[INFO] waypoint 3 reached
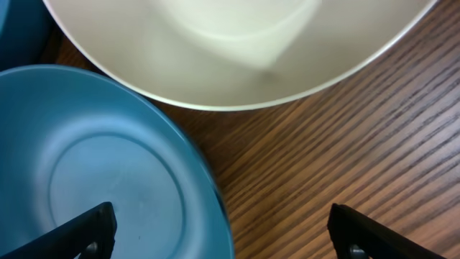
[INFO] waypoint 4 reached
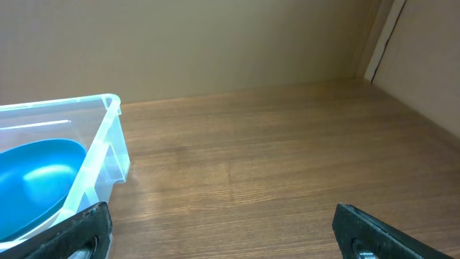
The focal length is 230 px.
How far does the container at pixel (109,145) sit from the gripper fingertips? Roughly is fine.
31 centimeters
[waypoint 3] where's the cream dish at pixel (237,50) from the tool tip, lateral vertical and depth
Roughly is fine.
1 centimeter to the right, 5 centimeters up, 9 centimeters forward
